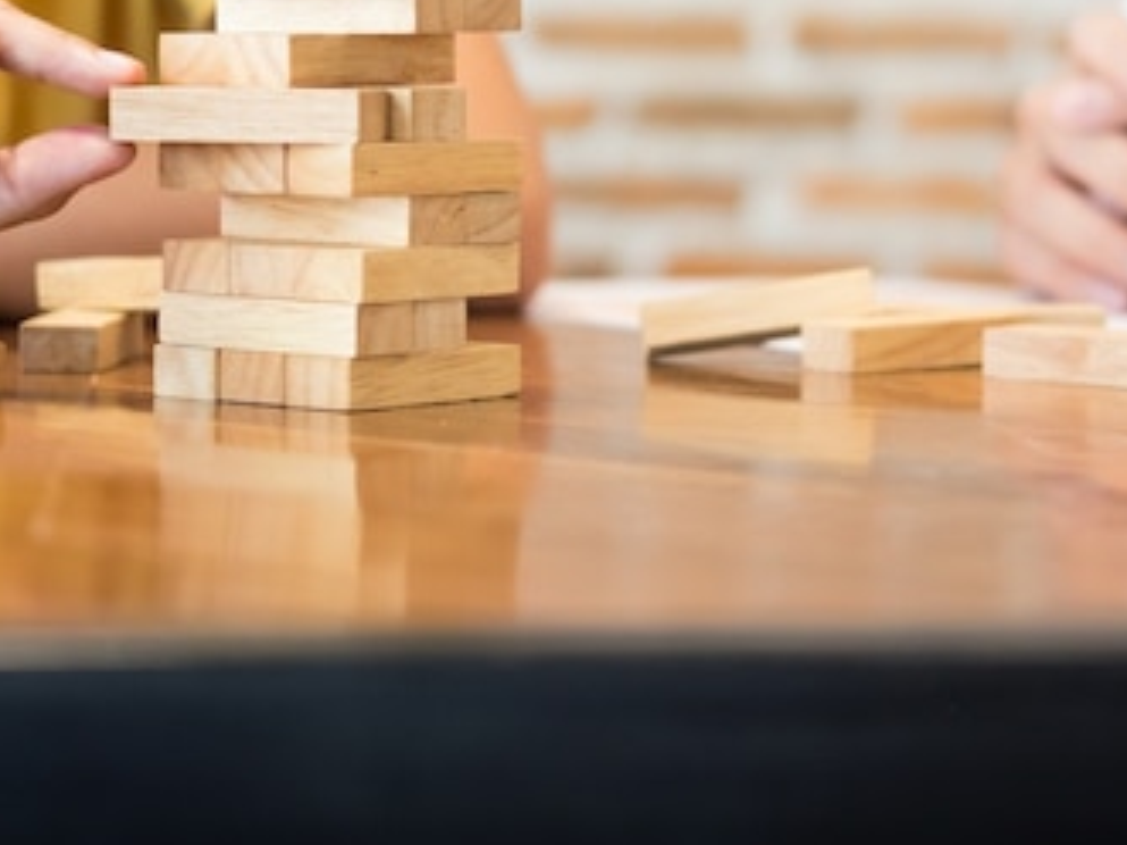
In this image, the depth of the loose wooden block on table at pixel (921, 335) is roughly 118.5 cm.
In this image, the depth of the wooden block tower is roughly 107.0 cm.
In this image, the depth of the surface at (617, 655) is roughly 74.9 cm.
In this image, the depth of the surface at (951, 662) is roughly 75.3 cm.
In this image, the depth of the surface at (413, 298) is roughly 107.7 cm.
In this image, the depth of the surface at (573, 683) is roughly 74.8 cm.
A string stretched from the wooden block tower at pixel (331, 1) to the loose wooden block on table at pixel (921, 335) would measure 21.4 cm.
